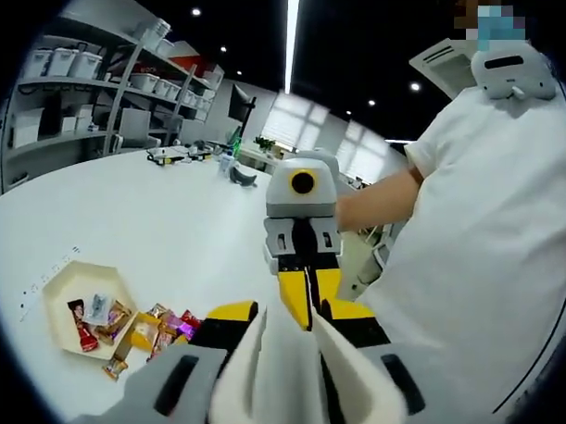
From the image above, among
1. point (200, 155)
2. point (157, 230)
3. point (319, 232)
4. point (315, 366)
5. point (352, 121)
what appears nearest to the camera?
point (319, 232)

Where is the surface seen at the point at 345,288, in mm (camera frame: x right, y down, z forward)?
(658, 802, 1867)

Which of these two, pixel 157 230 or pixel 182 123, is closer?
pixel 157 230

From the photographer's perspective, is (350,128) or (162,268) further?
(350,128)

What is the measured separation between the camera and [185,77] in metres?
2.533

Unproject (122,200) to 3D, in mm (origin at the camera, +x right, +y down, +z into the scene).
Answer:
(-562, -43, 513)

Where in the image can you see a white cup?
[303,392]

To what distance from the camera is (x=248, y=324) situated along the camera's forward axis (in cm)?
7.8

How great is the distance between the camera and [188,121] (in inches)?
107.30

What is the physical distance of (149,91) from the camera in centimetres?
180.5

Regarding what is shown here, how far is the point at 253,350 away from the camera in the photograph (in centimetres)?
6.3

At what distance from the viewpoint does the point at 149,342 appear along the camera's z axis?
201 millimetres

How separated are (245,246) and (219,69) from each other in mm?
4905

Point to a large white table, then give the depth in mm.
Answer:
[164,216], 556 mm

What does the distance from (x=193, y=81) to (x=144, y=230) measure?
12.463 feet

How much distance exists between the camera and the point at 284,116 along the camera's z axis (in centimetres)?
515.5

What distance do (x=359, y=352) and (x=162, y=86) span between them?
326.5 centimetres

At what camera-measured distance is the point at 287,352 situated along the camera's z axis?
0.305 m

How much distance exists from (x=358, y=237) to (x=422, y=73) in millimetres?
3063
